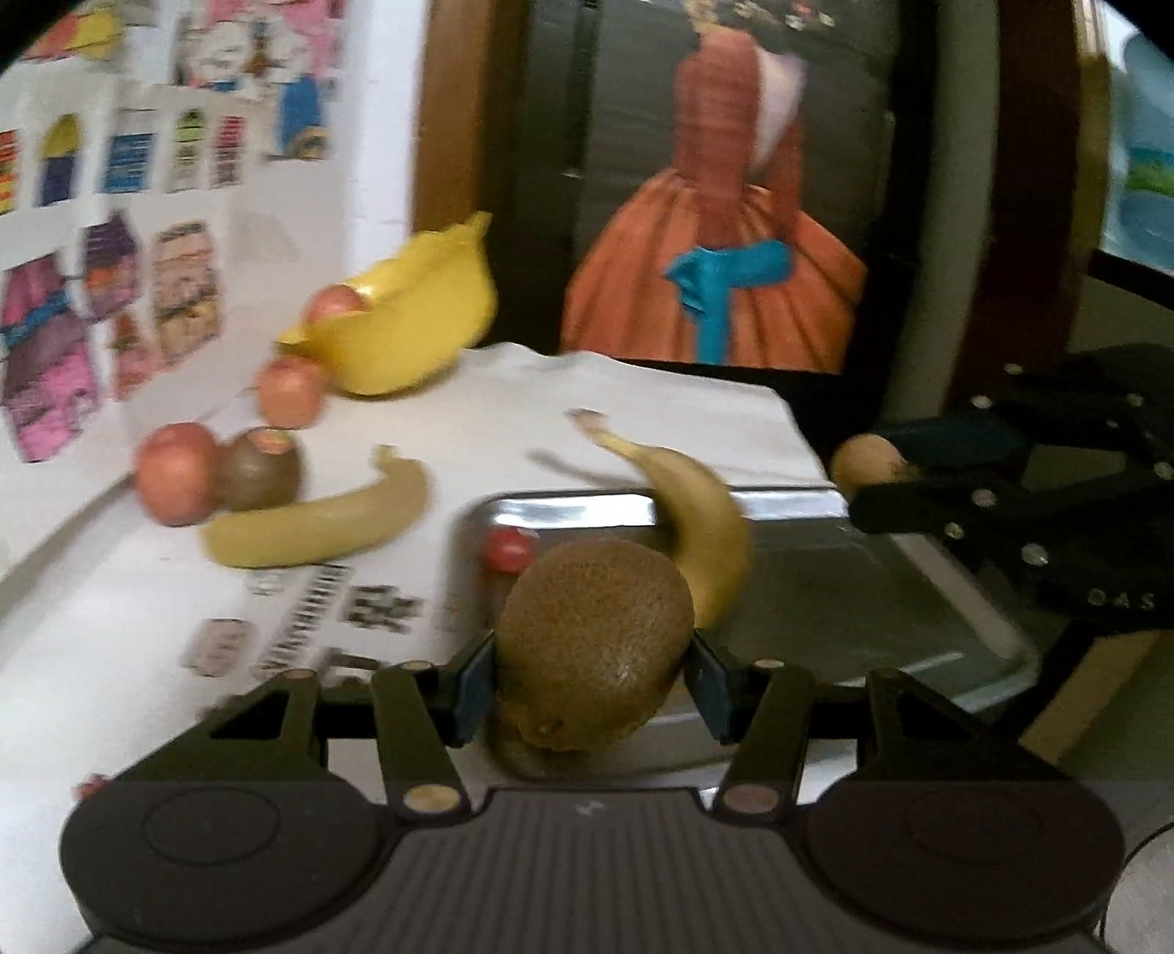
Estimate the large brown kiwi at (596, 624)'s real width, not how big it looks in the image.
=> approximately 0.049m
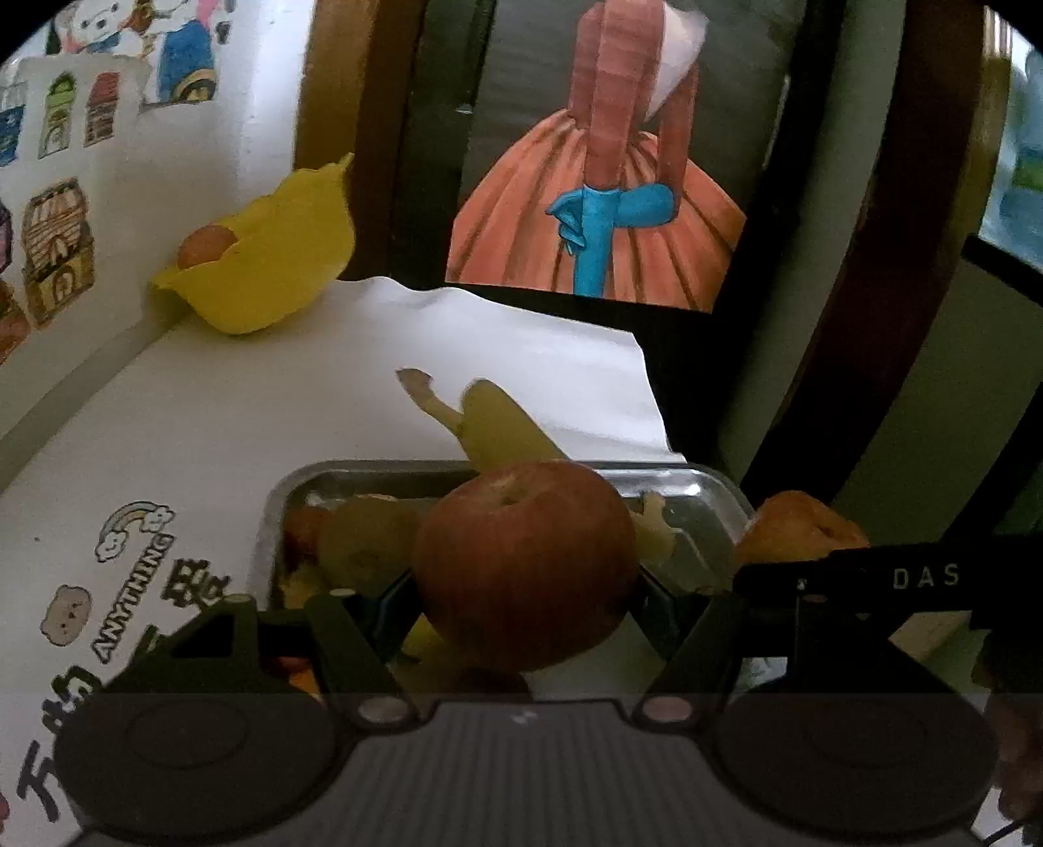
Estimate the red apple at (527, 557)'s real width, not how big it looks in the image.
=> approximately 0.060m
